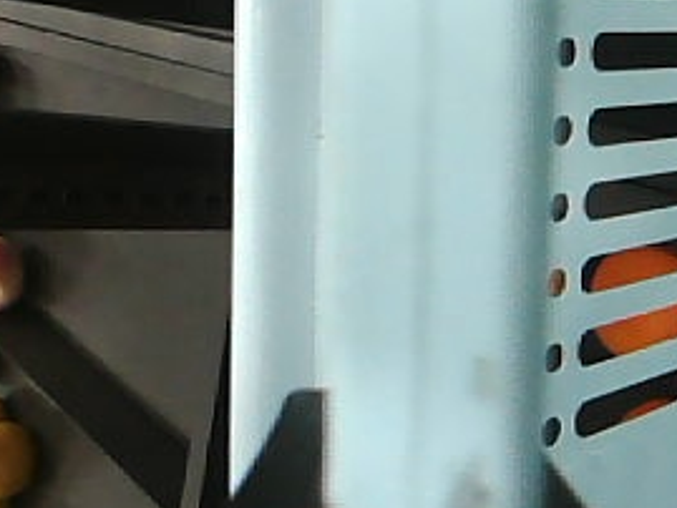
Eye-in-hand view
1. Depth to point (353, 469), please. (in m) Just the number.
0.083
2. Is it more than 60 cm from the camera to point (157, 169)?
Yes.
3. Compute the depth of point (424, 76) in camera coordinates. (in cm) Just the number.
7.8
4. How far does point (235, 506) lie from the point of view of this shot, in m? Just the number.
0.094
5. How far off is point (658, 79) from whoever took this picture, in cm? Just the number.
27.7
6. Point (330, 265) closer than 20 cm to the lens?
Yes.
